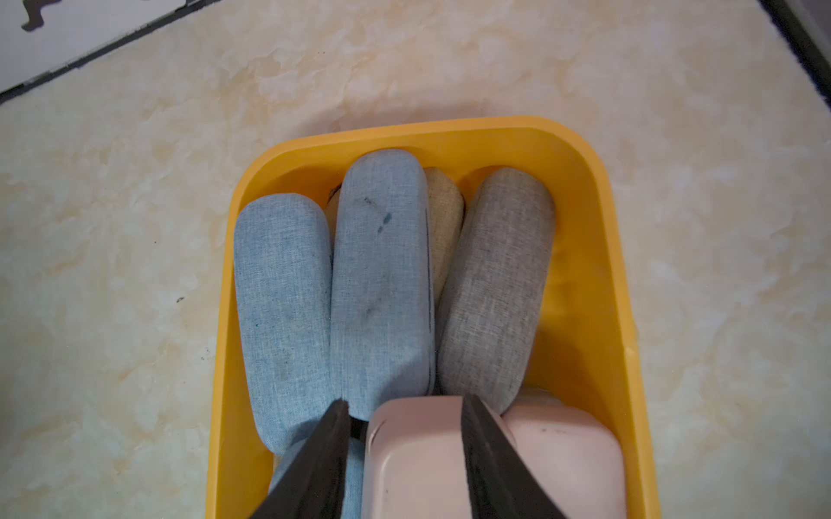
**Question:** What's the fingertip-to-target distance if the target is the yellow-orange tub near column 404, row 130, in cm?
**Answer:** 17.2

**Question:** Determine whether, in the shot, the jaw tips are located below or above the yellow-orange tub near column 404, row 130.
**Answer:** below

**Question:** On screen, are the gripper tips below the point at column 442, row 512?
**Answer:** no

